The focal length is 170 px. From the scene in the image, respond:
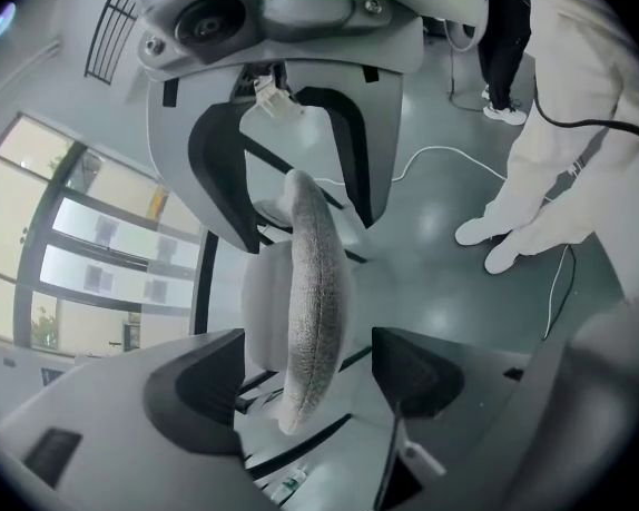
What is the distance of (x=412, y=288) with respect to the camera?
0.752 m

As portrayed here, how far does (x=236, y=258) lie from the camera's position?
1.551m

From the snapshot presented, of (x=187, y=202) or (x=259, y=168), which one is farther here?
(x=259, y=168)

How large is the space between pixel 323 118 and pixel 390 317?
6.068ft

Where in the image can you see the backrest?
(312,298)

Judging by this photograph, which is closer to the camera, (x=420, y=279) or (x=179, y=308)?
(x=179, y=308)

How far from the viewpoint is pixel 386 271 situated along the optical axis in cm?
83.3

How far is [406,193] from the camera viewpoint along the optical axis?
33.67 inches

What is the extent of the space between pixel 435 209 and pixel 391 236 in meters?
0.274

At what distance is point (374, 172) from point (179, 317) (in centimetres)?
38.3

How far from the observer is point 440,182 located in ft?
2.513

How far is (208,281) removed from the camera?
0.300 metres

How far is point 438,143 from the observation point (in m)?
0.797

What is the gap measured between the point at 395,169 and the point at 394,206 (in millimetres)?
256

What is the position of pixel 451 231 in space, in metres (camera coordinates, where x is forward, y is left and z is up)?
(0.705, -0.644, 0.113)

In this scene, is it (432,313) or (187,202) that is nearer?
(187,202)

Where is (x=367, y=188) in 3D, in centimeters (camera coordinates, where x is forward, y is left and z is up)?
(7.7, -2.4, 3.2)

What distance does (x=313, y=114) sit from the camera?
1.529 m
